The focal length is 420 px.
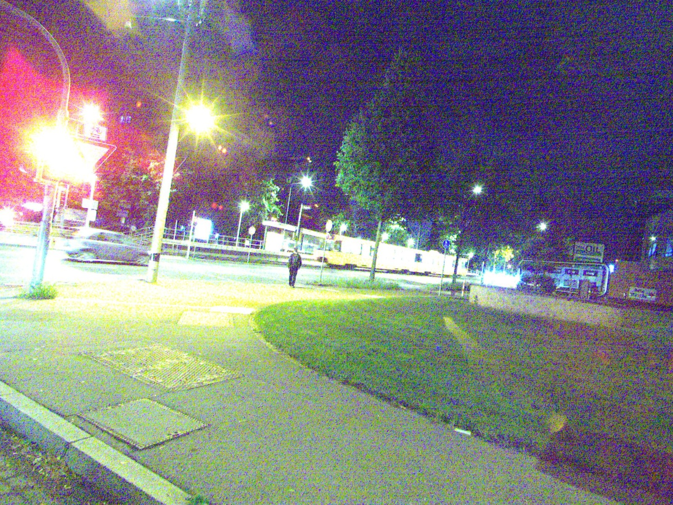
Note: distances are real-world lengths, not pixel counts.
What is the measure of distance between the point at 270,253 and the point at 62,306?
3695 cm

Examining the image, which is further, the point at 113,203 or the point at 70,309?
the point at 113,203

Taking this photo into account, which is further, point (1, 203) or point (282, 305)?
point (1, 203)

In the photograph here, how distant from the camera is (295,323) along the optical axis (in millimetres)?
7720

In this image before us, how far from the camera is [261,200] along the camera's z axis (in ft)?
186

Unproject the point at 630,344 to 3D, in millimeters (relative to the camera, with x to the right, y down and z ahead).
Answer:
(4369, 1304, 5849)

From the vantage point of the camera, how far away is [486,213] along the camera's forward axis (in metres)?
34.0

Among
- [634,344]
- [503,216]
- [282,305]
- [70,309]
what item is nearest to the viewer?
[634,344]

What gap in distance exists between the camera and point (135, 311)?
817 centimetres

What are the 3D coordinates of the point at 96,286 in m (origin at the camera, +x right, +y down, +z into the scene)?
(-6.38, 0.89, 11.55)

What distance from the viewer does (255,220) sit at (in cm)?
5746

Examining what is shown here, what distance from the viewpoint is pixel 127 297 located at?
990 cm

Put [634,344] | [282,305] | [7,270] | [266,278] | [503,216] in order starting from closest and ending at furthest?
[634,344], [282,305], [7,270], [266,278], [503,216]

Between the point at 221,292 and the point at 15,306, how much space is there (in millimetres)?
5814

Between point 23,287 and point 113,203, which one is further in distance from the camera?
point 113,203

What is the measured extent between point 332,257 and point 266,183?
18.4 m

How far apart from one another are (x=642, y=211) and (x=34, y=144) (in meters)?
72.9

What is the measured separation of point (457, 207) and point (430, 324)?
28780 millimetres

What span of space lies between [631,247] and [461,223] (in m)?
34.2

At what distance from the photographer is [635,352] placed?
18.1 ft

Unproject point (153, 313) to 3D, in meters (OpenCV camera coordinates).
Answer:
(-3.47, 1.12, 8.16)

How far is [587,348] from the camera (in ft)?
18.4

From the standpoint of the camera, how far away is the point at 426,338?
20.2 ft
